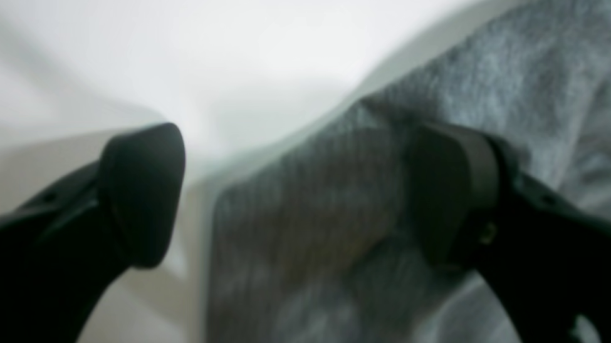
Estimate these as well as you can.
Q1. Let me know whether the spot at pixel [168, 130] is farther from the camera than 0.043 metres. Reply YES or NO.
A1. YES

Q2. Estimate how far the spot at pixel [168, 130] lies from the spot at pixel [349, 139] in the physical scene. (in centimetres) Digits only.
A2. 5.2

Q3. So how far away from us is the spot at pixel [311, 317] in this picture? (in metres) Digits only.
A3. 0.105

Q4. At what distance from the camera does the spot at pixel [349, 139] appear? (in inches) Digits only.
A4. 4.0

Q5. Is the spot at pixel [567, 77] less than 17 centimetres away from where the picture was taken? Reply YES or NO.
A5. YES

